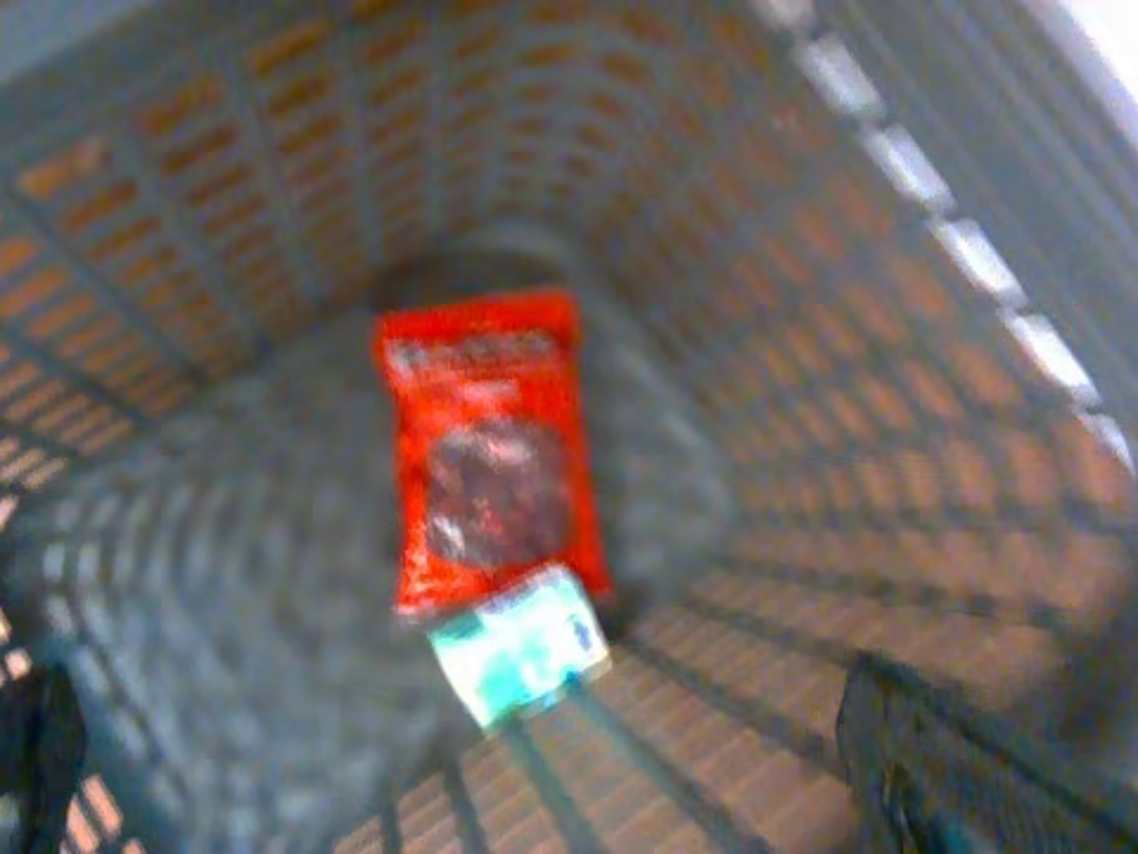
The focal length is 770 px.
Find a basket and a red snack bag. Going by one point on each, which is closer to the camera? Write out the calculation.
Basket: pixel (72, 233), depth ≈ 24.5 cm
Red snack bag: pixel (477, 357), depth ≈ 41.2 cm
Depths: 24.5 < 41.2
Answer: basket
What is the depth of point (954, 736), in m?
0.072
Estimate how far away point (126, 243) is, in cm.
26.5
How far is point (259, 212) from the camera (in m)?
0.296
